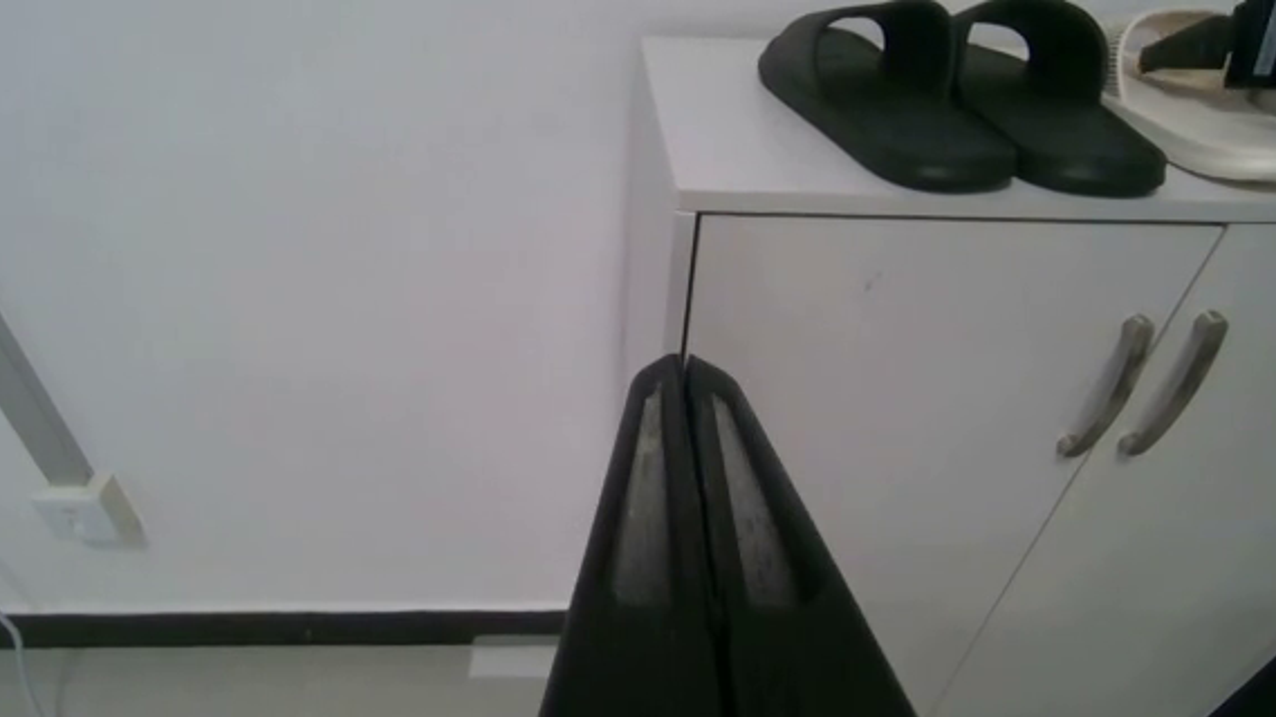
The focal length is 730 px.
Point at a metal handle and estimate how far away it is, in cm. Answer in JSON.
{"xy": [1212, 326], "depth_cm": 29.3}
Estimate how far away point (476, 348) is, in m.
0.55
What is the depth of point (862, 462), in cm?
33.7
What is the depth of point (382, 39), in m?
0.42
